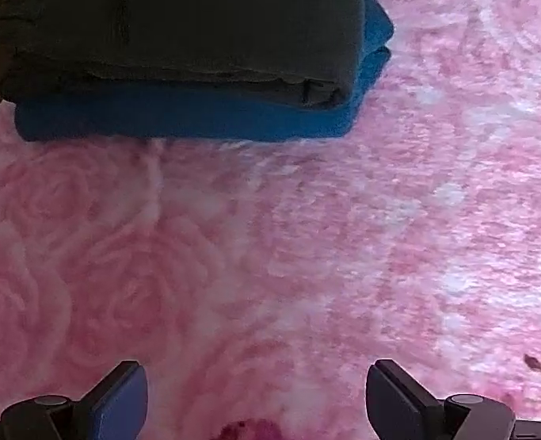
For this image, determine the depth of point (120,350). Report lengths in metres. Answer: I'd say 0.400 m.
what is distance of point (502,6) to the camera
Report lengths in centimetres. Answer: The depth is 53.6 cm.
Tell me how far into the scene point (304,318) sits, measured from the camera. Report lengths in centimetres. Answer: It's roughly 40.3 cm from the lens.
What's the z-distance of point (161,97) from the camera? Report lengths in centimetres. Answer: Its depth is about 43.4 cm.
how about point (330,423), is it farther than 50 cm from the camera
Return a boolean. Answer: false
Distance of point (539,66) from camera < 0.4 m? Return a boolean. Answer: false
